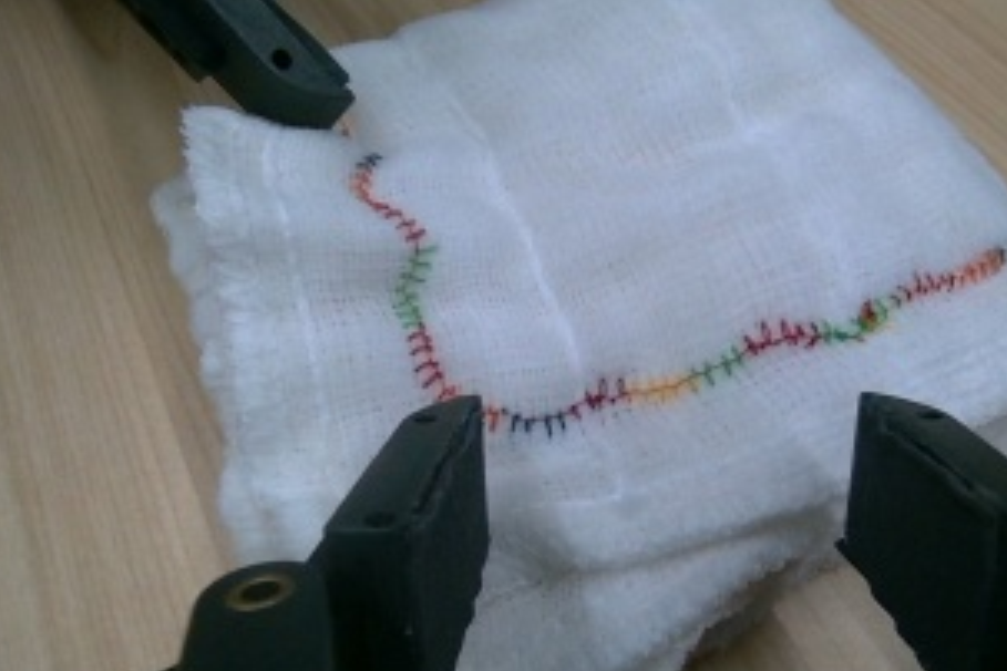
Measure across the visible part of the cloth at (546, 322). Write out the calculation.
Real size ≈ 14.8 cm
Edges: (236, 536), (904, 77)
Size in pixels = √((904 − 236)² + (536 − 77)²) = 810 px
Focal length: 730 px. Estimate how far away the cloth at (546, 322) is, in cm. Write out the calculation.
Depth = focal length × real size / size in pixels = 730 × 14.8 / 810 = 13.3 cm
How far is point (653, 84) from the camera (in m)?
0.133
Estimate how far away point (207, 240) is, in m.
0.111
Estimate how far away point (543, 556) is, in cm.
10.7
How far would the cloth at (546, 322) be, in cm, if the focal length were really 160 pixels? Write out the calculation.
Depth = focal length × real size / size in pixels = 160 × 14.8 / 810 = 2.9 cm
